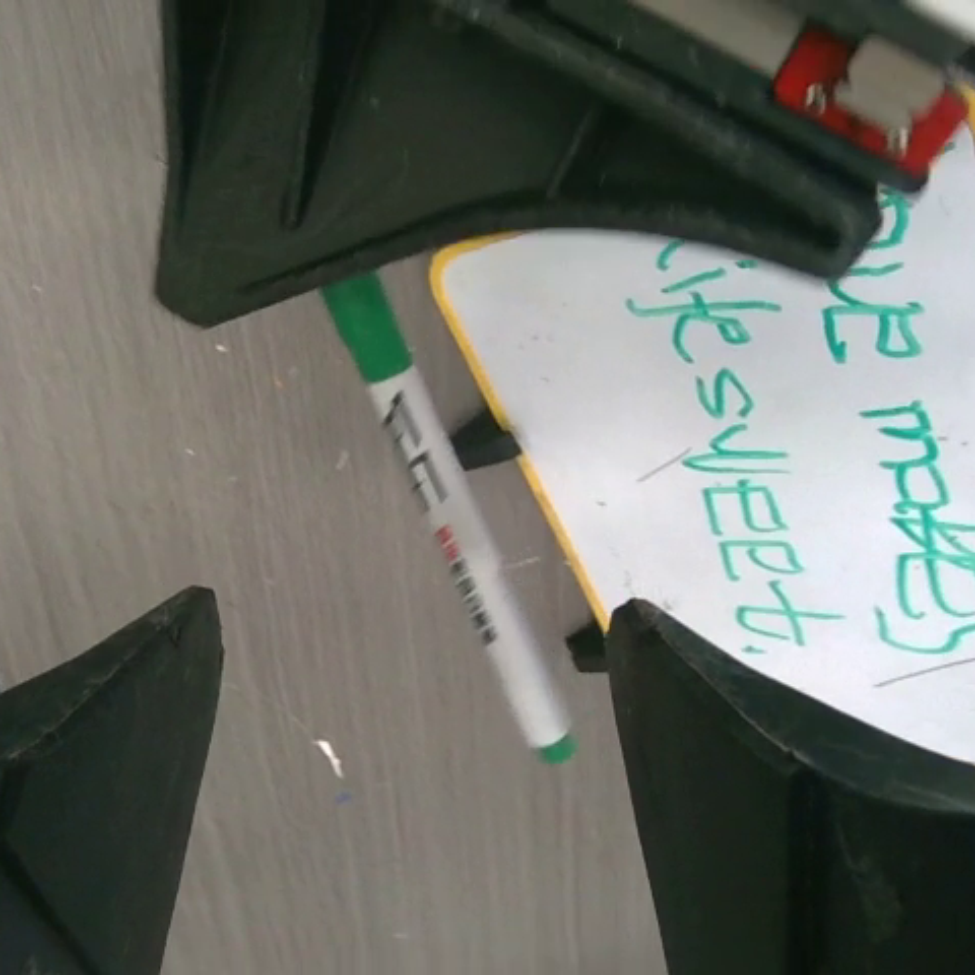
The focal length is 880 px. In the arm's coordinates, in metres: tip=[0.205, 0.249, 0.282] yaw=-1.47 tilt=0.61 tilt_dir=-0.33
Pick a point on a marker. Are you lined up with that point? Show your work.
Marker: at (366, 323)
Where the gripper would land if lowered vertically: (254, 357)
Error right in the image ≈ 0.000 m
Error up in the image ≈ 0.044 m
Image right, in the arm's axes = (cos(yaw), sin(yaw)) = (cos(-1.47), sin(-1.47)) = (0.101, -0.995)
Image up, in the arm's axes = (-sin(yaw), cos(yaw)) = (0.995, 0.101)
Move = error right * image right + error up * image up = 0.000 * (0.101, -0.995) + 0.044 * (0.995, 0.101) = (0.044, 0.004) m
New position = tip + move = (0.205, 0.249) + (0.044, 0.004) = (0.249, 0.253) m
Length of the move = sqrt(0.044^2 + 0.004^2) = 0.044 m
Lined up (within 0.02 m)? 0.044 >= 0.02, so no
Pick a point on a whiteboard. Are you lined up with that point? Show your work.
Whiteboard: at (785, 427)
Where the gripper would land if lowered vertically: (254, 357)
Error right in the image ≈ 0.191 m
Error up in the image ≈ -0.017 m
Image right, in the arm's axes = (cos(yaw), sin(yaw)) = (cos(-1.47), sin(-1.47)) = (0.101, -0.995)
Image up, in the arm's axes = (-sin(yaw), cos(yaw)) = (0.995, 0.101)
Move = error right * image right + error up * image up = 0.191 * (0.101, -0.995) + (-0.017) * (0.995, 0.101) = (0.002, -0.192) m
New position = tip + move = (0.205, 0.249) + (0.002, -0.192) = (0.207, 0.057) m
Length of the move = sqrt(0.002^2 + (-0.192)^2) = 0.192 m
Lined up (within 0.02 m)? 0.192 >= 0.02, so no
